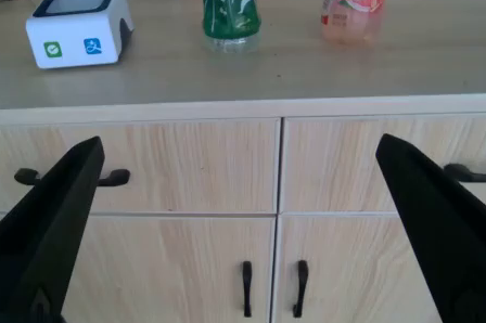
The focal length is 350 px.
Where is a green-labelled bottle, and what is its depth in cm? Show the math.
Position in the image: (230, 3)
Endpoints: (203, 6), (256, 4)
Span in pixels = √((256 − 203)² + (6 − 4)²) = 53 px
True span ≈ 5.9 cm
Distance = focal length × true span ÷ span in pixels = 350 × 5.9 ÷ 53 = 39.0 cm
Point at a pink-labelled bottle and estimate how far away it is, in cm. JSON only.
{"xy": [355, 3], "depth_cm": 38.8}
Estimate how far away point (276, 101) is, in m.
0.346
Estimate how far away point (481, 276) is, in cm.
7.6
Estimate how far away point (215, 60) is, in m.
0.405
